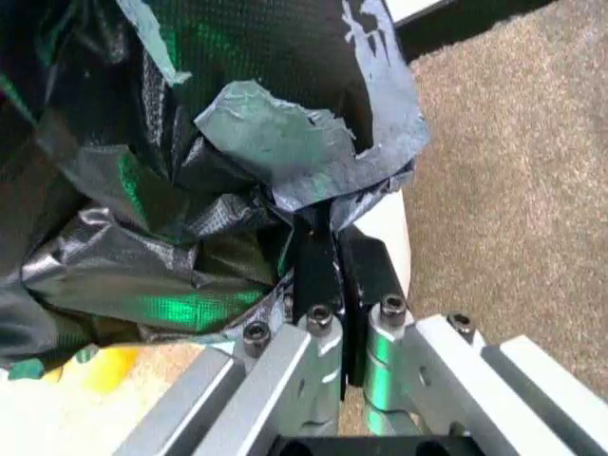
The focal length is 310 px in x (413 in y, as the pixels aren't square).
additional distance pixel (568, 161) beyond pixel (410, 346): 22.4 cm
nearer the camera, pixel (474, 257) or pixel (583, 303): Pixel (583, 303)
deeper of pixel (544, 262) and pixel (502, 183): Pixel (502, 183)
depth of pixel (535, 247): 28.8 cm
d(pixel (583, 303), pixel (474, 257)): 8.5 cm
